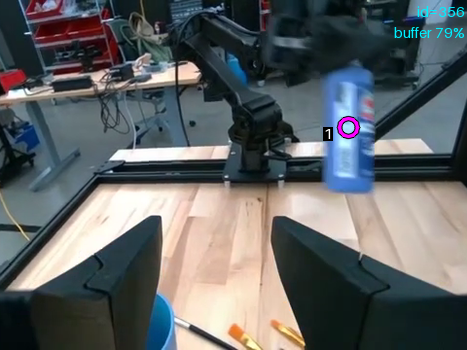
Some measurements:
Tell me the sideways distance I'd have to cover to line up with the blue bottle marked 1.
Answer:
15.7 centimeters to the right
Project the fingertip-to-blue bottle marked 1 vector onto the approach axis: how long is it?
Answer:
Approximately 23.5 centimeters
